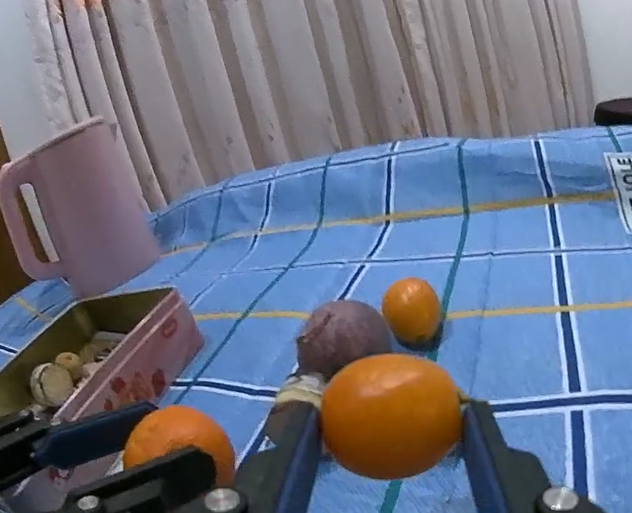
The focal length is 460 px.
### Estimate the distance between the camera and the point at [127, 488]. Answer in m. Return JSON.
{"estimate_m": 0.122}

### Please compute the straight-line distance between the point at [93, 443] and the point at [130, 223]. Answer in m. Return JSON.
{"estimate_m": 0.447}

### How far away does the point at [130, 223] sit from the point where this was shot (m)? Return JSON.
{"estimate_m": 0.566}

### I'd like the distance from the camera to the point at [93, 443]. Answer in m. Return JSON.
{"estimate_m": 0.163}

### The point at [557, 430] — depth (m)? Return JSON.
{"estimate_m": 0.157}

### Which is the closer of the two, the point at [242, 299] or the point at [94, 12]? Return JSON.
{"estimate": "point at [242, 299]"}

